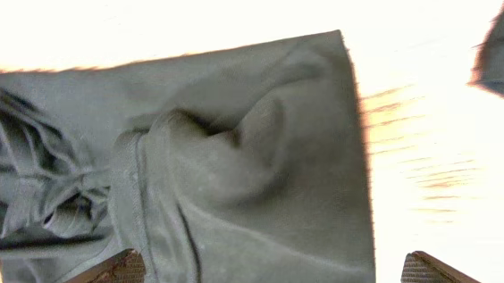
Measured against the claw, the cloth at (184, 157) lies left.
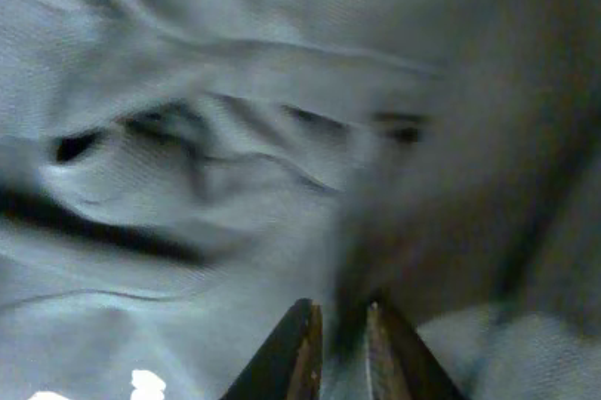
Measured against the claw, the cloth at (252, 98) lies left.
